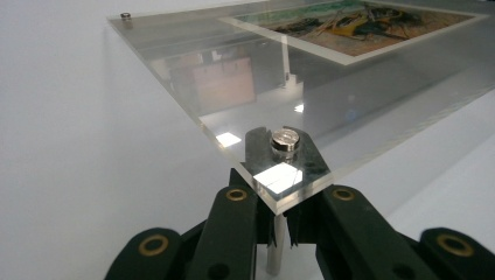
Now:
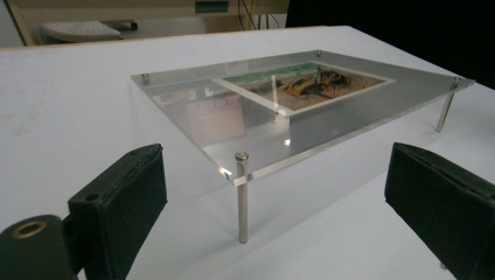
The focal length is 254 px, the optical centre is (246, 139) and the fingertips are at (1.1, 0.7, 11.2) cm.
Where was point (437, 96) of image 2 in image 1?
out of view
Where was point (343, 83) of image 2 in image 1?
[411, 20]
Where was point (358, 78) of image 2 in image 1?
[431, 15]
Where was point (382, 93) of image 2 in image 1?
[476, 32]
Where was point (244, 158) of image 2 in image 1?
[292, 144]
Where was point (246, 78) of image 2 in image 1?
[268, 17]
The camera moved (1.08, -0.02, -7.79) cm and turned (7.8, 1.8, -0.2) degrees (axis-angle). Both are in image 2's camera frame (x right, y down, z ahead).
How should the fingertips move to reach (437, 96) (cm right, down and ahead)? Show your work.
Same point in image 1: out of view, so can't triangulate
Depth ≈ 25.0 cm
Right of the camera ≈ 19.0 cm
Down from the camera ≈ -4.3 cm
Offset = (right, down, depth) − fingertips = (19.0, -4.3, 25.0) − (1.1, 0.7, 11.2) = (17.9, -5.0, 13.8) cm
Between the fingers? no
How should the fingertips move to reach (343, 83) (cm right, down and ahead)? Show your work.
Same point in image 1: (411, 20)
Lens distortion: small
With the camera's turn undone = (411, 20) rotated by (-7.8, -1.8, 0.2) degrees = (392, 62)
Parallax in x = 392 − 343 = 49 px
Pixels from centre = 392 − 246 = 146 px
Depth = (focal length × move right − pixels from centre × move ahead) ÷ parallax = (254 × 1.08 − 146 × (-7.79)) ÷ 49 = (274.32 − (-1137.34)) ÷ 49 = 1411.66 ÷ 49 = 28.8 cm
Right of the camera = (x − centre x) × depth ÷ focal length = (343 − 246) × 28.8 ÷ 254 = 11.0 cm
Down from the camera = (y − centre y) × depth ÷ focal length = (83 − 139) × 28.8 ÷ 254 = -6.3 cm
Offset = (right, down, depth) − fingertips = (11.0, -6.3, 28.8) − (1.1, 0.7, 11.2) = (9.9, -7.0, 17.6) cm
Between the fingers? no
